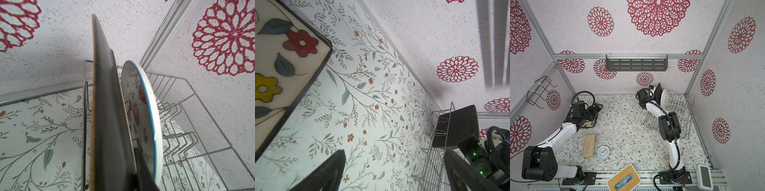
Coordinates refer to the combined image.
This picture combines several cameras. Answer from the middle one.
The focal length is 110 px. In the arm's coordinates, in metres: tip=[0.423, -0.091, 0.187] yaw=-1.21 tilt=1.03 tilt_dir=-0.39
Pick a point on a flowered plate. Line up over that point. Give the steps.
Flowered plate: pixel (275, 66)
Going straight down, the gripper lands at: (322, 136)
Gap right in the picture: about -0.081 m
Gap up in the picture: about 0.098 m
Picture right, in the arm's axes = (cos(yaw), sin(yaw)) = (cos(-1.21), sin(-1.21)) = (0.353, -0.936)
Picture up, in the arm's axes = (-sin(yaw), cos(yaw)) = (0.936, 0.353)
Move = gap right * picture right + gap up * picture up = -0.081 * (0.353, -0.936) + 0.098 * (0.936, 0.353) = (0.063, 0.110) m
Target = tip + move = (0.423, -0.091) + (0.063, 0.110) = (0.486, 0.019) m
Distance to move = sqrt(0.063^2 + 0.110^2) = 0.127 m
Lined up to begin with (within 0.02 m)? 0.127 >= 0.02, so no
